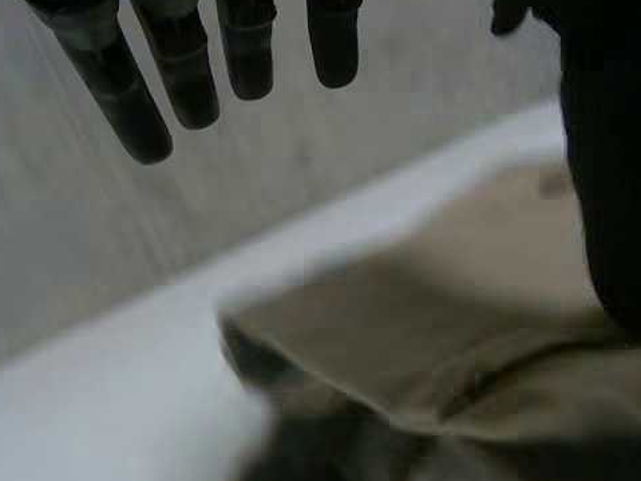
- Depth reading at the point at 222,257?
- 25.0 in
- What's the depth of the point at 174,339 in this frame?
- 18.2 in
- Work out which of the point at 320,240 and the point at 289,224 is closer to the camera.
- the point at 320,240
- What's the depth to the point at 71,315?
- 22.5 in
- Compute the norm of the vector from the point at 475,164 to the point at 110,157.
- 16.9 in
